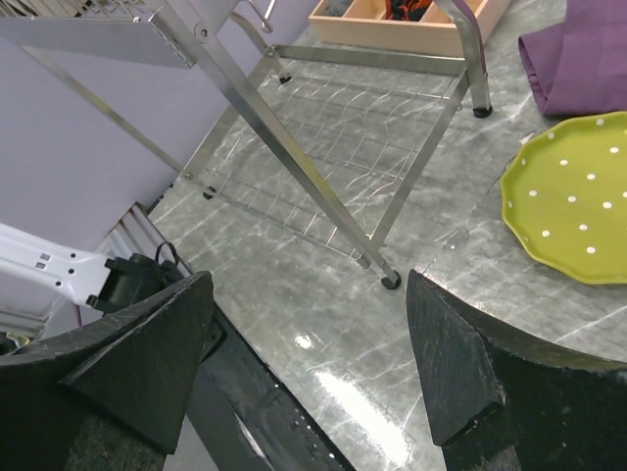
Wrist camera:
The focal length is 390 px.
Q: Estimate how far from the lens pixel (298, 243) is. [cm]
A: 55.3 cm
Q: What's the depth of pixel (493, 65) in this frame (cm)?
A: 53.5 cm
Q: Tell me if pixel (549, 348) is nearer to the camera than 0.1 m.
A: yep
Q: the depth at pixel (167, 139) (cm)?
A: 74.9 cm
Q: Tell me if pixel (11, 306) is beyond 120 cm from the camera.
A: nope
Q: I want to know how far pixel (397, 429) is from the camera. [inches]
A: 15.5 in
